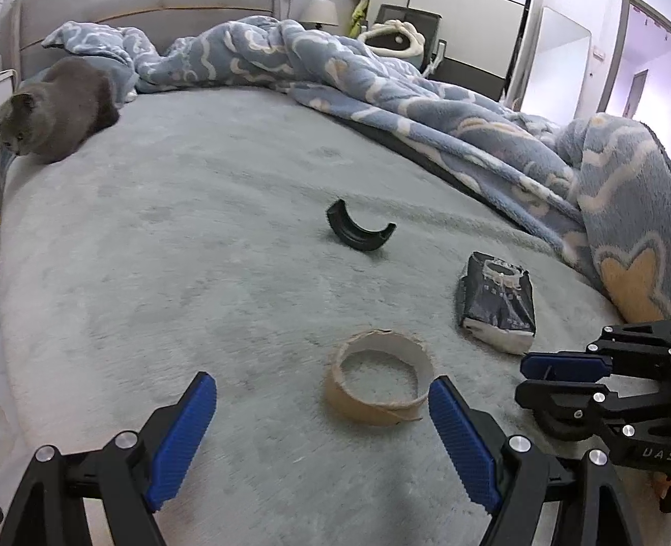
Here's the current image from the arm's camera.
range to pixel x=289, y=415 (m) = 0.132
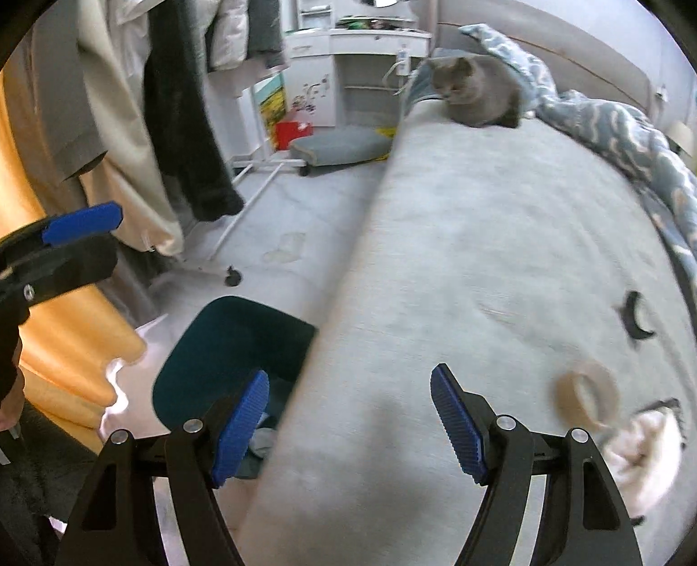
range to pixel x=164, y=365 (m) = 0.322
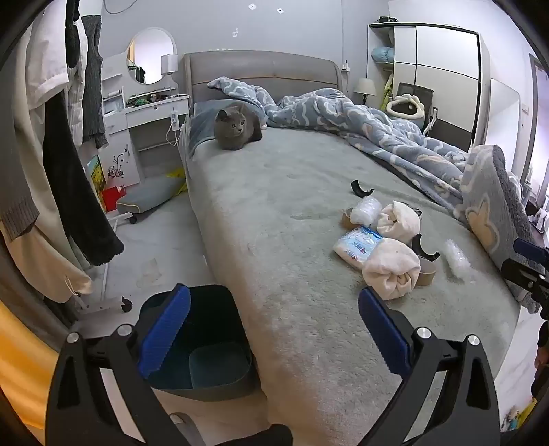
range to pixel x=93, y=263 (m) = 0.443
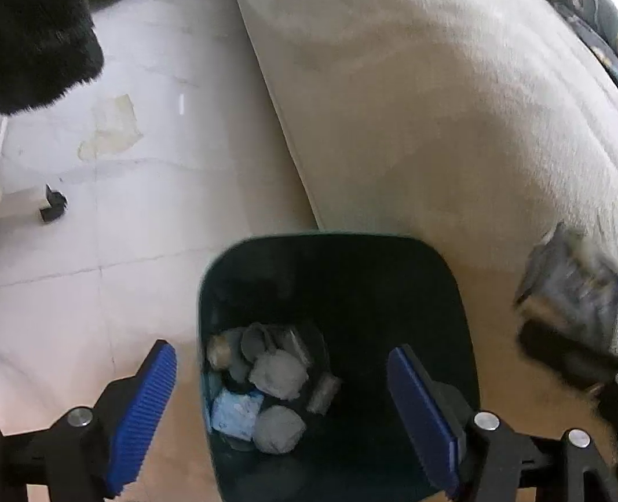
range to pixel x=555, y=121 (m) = 0.216
